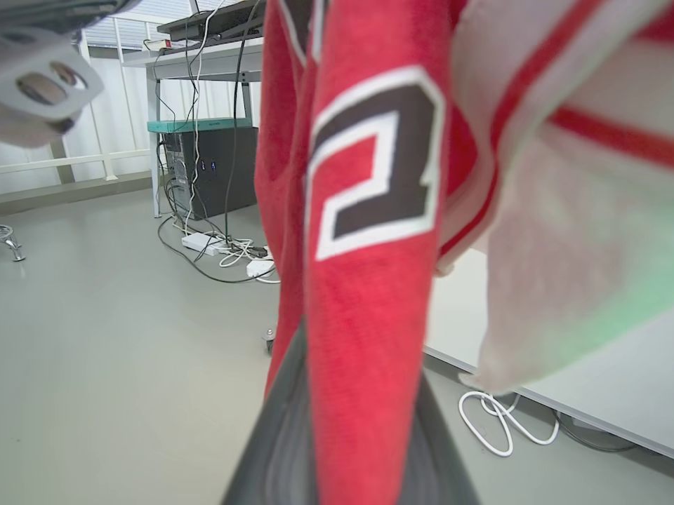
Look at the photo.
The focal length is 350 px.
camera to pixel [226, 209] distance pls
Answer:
~80.5 inches
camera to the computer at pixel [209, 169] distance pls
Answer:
~75.7 inches
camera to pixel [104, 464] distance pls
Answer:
~25.1 inches
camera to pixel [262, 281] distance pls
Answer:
~50.6 inches
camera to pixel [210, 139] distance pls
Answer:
~74.0 inches
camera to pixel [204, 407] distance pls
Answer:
~29.9 inches
